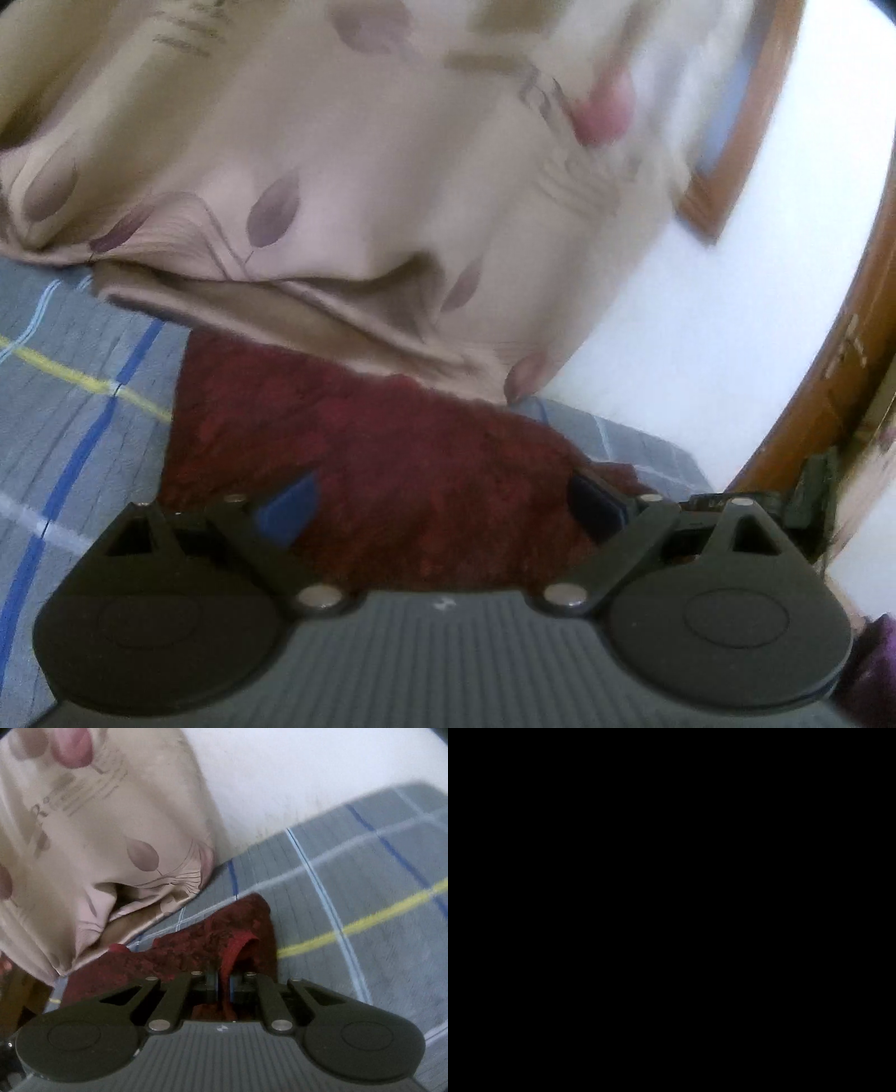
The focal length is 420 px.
The depth of point (761, 396) is 67 centimetres.
The distance from the camera to point (226, 194) is 36 centimetres.
Measured point to point, the wooden-framed panel at (734, 141) and point (92, 446) are 76 centimetres apart.
The distance of point (586, 205) from point (573, 59) is about 18 centimetres.
The picture puts the wooden-framed panel at (734, 141) at a depth of 43 centimetres.
Point (644, 274) has a depth from the camera of 52 centimetres.
Of point (573, 59) and point (586, 205), the more remote from the camera is point (586, 205).
